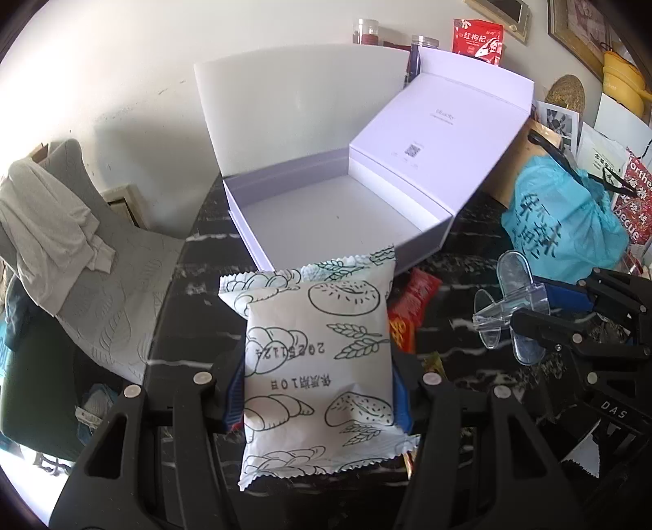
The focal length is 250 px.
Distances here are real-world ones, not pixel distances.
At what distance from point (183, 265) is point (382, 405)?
0.303 m

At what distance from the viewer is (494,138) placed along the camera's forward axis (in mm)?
249

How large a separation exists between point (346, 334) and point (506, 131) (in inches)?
14.17

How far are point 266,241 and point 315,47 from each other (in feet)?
0.965

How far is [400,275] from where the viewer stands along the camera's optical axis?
11.27 inches

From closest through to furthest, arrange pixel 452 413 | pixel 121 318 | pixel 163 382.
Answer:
pixel 452 413 < pixel 163 382 < pixel 121 318

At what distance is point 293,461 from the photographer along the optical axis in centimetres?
7.2

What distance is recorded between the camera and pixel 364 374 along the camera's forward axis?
80 mm

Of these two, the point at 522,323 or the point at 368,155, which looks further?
the point at 368,155

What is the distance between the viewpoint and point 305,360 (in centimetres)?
8.1

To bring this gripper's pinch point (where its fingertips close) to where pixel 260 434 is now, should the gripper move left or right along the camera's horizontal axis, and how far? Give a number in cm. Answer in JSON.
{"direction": "left", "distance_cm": 2.1}

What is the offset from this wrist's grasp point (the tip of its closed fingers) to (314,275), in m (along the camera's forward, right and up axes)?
(-0.023, -0.002, 0.029)

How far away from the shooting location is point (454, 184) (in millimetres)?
276

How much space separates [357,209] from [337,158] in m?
0.107

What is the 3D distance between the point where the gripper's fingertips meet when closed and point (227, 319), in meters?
0.154

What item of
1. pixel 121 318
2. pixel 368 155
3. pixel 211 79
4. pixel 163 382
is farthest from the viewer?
pixel 121 318

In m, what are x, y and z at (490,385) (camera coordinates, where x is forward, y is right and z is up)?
(0.188, 0.176, -0.127)

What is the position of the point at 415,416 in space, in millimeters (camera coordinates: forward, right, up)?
(63, 30, -48)

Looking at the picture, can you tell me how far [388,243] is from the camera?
31.7 centimetres

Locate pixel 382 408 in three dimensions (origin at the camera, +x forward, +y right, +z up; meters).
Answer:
(0.077, 0.023, -0.053)

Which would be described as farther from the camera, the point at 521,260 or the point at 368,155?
the point at 368,155

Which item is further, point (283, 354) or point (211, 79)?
point (211, 79)

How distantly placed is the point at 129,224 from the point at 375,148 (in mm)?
811

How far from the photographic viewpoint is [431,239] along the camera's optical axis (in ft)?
0.908

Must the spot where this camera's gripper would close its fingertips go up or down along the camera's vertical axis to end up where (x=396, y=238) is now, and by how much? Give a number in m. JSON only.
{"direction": "up", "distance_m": 0.066}

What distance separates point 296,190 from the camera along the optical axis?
395 mm

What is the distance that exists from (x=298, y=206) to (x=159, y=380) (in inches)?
11.70
